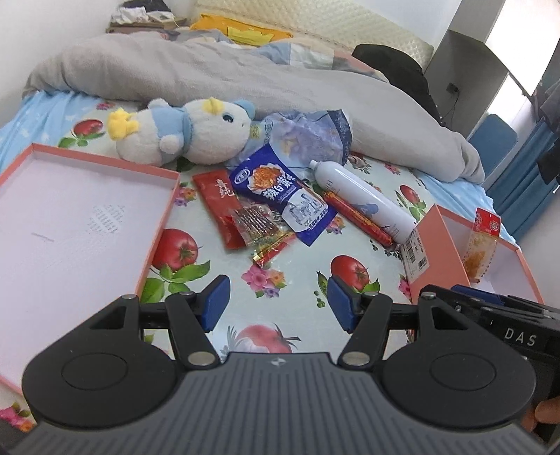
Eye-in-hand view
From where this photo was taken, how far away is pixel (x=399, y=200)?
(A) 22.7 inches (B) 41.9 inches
A
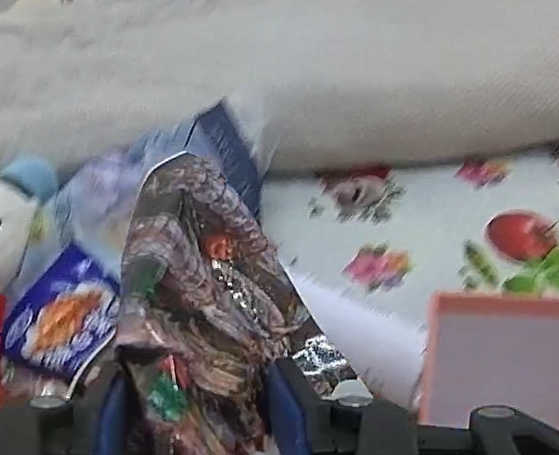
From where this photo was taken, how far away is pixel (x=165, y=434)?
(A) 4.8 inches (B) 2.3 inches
A
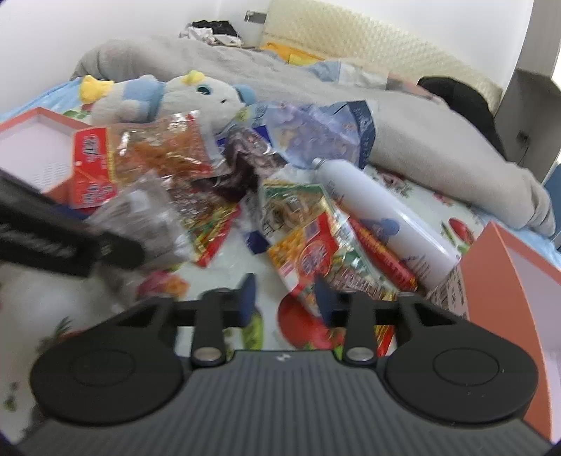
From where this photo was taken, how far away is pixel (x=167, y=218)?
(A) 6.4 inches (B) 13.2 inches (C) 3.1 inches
A
